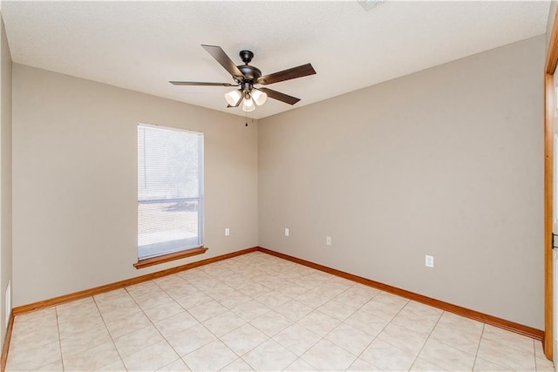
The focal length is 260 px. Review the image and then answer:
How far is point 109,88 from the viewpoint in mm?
3143

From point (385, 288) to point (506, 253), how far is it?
49.6 inches

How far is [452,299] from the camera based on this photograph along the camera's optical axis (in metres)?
2.60

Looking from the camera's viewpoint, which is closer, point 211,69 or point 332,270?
point 211,69

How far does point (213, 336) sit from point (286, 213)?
240cm

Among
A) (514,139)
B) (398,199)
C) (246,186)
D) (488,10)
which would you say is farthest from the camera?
(246,186)

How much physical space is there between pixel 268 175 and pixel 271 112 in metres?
1.10

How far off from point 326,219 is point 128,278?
276 centimetres

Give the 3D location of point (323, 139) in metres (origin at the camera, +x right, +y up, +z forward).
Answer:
(0.66, 0.68, 3.77)

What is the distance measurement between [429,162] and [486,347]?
1692mm

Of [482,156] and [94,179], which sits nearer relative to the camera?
[482,156]

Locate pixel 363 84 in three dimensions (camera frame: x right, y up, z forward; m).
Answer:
(1.04, 1.26, 3.16)

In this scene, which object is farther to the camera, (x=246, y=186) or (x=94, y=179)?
(x=246, y=186)

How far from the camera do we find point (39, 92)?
2688 millimetres

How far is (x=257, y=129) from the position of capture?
4.85 metres

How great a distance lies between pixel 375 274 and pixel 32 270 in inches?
149

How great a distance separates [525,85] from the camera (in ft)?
7.23

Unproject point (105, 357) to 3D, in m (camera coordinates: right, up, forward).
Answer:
(-1.32, -1.31, 1.95)

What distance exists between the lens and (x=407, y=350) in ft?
6.63

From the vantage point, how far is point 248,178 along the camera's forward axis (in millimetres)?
4746

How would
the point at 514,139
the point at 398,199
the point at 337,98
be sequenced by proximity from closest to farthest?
the point at 514,139 < the point at 398,199 < the point at 337,98

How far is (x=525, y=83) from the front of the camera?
221cm

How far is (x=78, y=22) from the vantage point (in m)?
1.92
